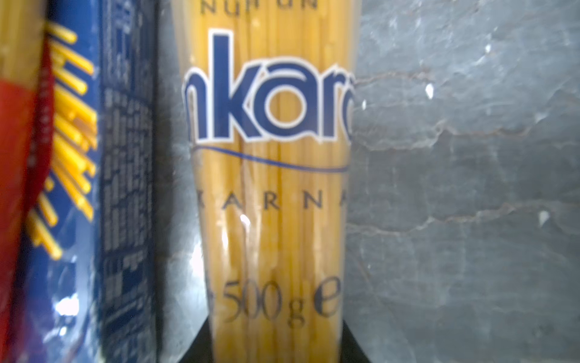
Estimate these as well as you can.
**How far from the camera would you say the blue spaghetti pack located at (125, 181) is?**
8.2 cm

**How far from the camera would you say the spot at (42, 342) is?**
7.0 cm

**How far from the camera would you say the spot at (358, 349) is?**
5.8 cm

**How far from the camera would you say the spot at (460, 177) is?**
10.1 cm

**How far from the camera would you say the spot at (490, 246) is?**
10.1 cm

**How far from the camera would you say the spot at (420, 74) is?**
10.1 cm

